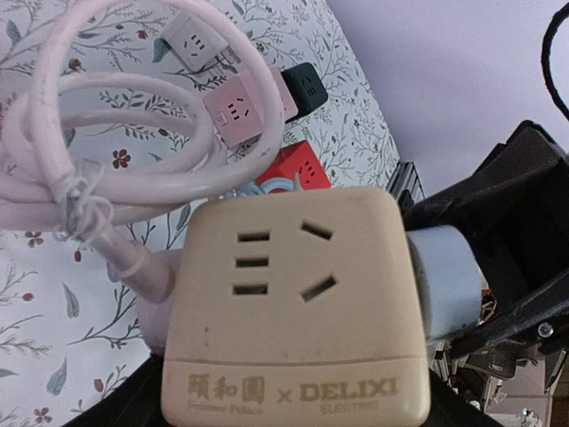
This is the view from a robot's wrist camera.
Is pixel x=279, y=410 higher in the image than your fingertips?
No.

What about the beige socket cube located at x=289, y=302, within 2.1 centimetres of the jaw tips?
No.

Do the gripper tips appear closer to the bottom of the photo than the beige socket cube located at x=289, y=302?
Yes.

